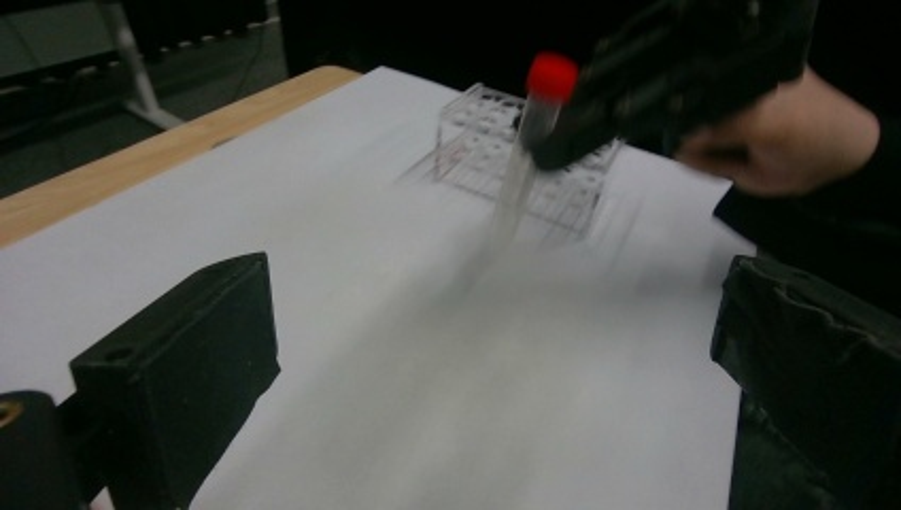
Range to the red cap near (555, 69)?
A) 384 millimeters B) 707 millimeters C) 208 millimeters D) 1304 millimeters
C
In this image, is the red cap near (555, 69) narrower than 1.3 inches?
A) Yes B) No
A
